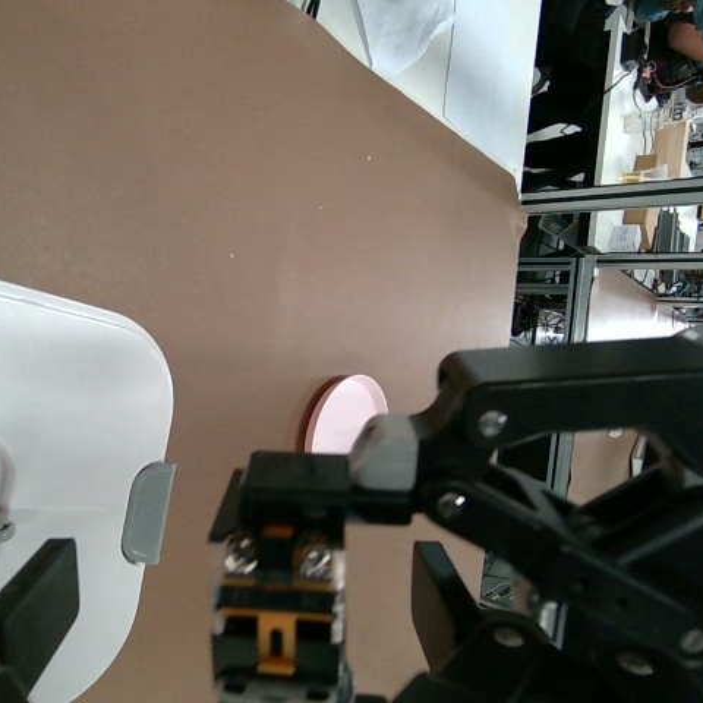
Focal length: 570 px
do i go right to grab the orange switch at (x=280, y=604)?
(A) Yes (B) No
(A)

